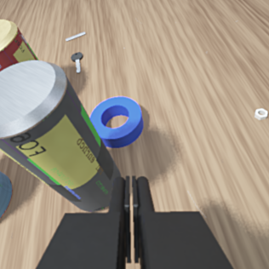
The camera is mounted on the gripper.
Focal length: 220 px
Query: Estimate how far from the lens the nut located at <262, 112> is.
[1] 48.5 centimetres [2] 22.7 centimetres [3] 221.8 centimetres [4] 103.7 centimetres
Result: [2] 22.7 centimetres
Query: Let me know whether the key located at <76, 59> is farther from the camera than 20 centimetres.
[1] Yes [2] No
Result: [1] Yes
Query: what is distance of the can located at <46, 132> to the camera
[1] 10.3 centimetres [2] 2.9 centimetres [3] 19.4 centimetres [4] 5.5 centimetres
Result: [1] 10.3 centimetres
